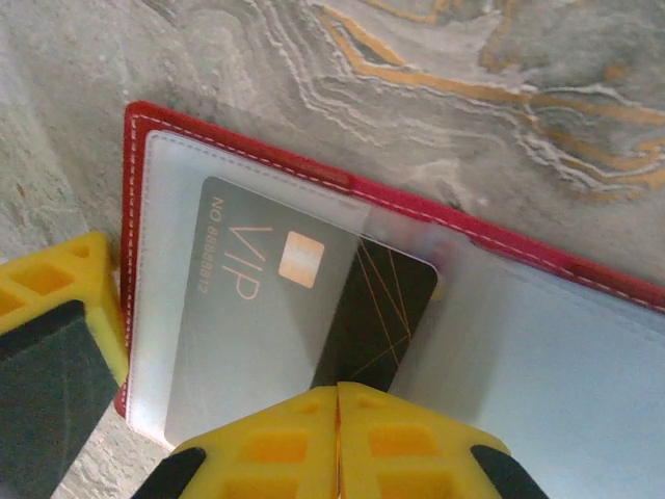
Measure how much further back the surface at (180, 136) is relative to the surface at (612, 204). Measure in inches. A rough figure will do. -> 1
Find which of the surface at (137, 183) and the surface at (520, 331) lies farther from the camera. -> surface at (137, 183)
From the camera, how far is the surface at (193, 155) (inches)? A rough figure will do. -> 4
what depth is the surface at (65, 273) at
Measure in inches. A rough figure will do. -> 4
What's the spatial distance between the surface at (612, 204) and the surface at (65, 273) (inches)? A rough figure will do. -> 5
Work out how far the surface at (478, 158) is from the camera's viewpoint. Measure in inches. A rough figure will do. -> 3
